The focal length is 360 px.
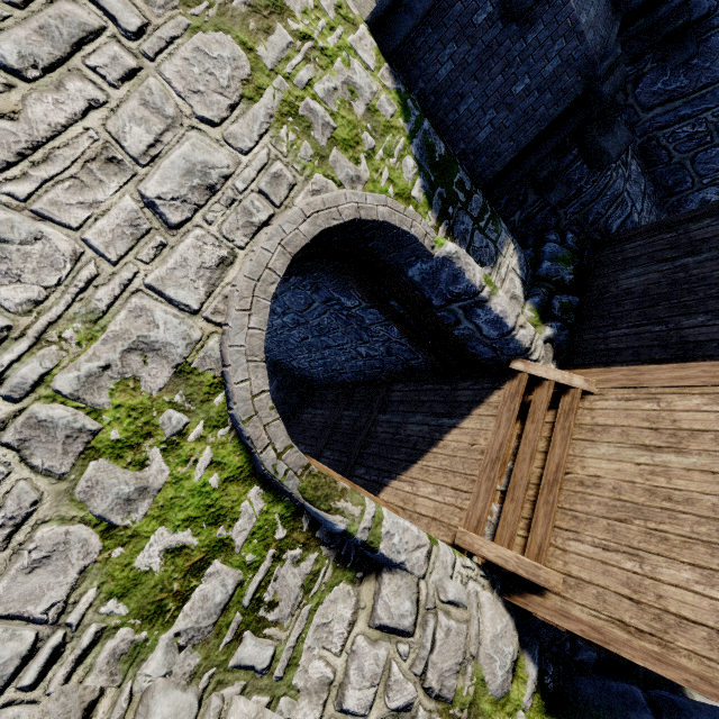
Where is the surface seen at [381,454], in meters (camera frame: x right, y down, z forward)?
(0.39, 1.68, 6.37)

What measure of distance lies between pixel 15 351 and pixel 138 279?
2.72 ft

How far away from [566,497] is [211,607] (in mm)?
3961

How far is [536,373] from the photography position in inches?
200

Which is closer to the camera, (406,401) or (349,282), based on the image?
(349,282)

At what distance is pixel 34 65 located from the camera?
2334 millimetres

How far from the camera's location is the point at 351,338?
302 inches

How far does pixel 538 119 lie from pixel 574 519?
5.35 metres

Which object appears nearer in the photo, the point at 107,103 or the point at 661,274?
the point at 107,103

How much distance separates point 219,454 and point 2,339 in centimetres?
149

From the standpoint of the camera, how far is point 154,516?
8.22 feet

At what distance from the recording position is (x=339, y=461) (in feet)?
26.6

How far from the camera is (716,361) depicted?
4066mm

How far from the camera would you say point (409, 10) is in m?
4.27

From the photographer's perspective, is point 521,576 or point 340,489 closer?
point 340,489

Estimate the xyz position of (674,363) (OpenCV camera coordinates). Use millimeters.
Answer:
(3821, 48, 4359)

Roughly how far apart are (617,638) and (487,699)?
4.63ft

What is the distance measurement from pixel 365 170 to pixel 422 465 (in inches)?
163

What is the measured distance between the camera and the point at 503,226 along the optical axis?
5711 mm

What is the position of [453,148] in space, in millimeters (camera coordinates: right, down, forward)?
(1353, -3037, 5184)

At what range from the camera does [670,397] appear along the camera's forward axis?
13.7ft

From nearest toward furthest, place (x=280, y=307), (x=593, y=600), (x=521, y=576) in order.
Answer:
(x=593, y=600)
(x=521, y=576)
(x=280, y=307)

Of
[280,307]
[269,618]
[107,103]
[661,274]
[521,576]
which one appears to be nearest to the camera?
[107,103]
